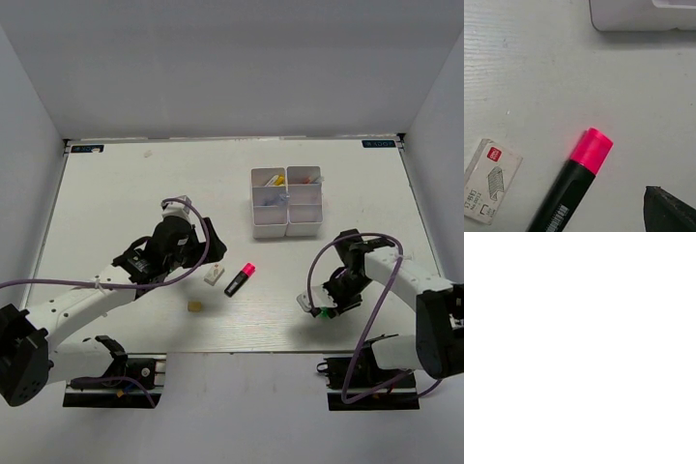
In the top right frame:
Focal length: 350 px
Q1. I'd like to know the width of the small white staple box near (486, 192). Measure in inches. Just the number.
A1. 1.3

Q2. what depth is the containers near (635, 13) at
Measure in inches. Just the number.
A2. 10.0

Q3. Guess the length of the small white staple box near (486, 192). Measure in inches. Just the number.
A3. 2.2

